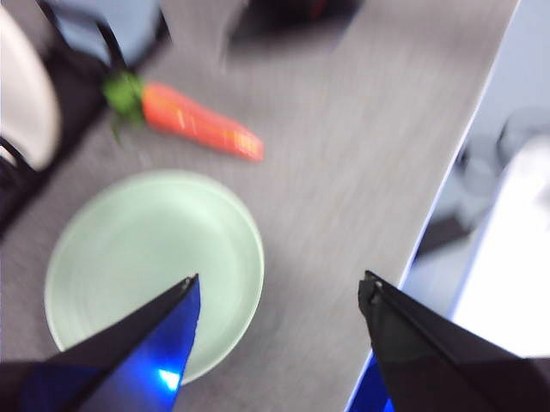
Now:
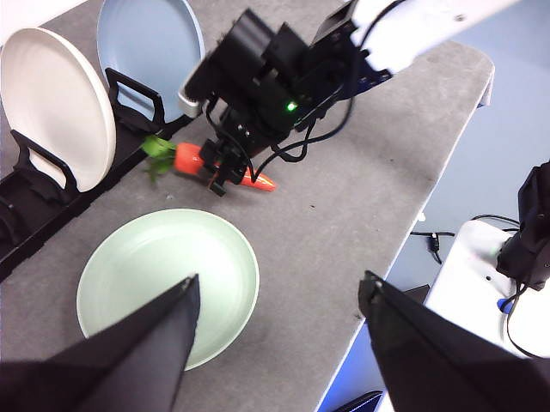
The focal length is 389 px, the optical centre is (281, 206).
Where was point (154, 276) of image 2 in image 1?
[140, 266]
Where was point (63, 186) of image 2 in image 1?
[14, 164]
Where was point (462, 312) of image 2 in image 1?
[521, 276]
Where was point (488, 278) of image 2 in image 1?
out of view
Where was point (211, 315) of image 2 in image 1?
[212, 308]
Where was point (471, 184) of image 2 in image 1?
[504, 81]
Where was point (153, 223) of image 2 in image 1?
[126, 199]
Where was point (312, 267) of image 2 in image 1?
[328, 234]
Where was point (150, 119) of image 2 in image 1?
[104, 58]
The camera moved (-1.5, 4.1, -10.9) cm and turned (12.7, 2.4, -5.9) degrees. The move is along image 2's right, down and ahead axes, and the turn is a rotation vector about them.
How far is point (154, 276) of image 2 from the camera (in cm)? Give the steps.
In image 1: (140, 266)
Lens distortion: small
Corrected for the turn = (140, 266) rotated by (-12.7, -2.4, 5.9) degrees = (102, 343)
Shift in y = 343 - 276 = 67 px
Pixels from centre = 343 - 206 = 137 px
Depth = (focal length * move down - pixels from centre * move ahead) / shift = (389 * 4.1 - 137 * (-10.9)) / 67 = (1594.9 - (-1493.3)) / 67 = 3088.2 / 67 = 46.1 cm
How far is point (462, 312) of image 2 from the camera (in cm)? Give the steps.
In image 1: (521, 276)
Lens distortion: small
Corrected for the turn = (521, 276) rotated by (-12.7, -2.4, 5.9) degrees = (502, 393)
Shift in y = 393 - 312 = 81 px
Pixels from centre = 393 - 206 = 187 px
Depth = (focal length * move down - pixels from centre * move ahead) / shift = (389 * 4.1 - 187 * (-10.9)) / 81 = (1594.9 - (-2038.3)) / 81 = 3633.2 / 81 = 44.9 cm
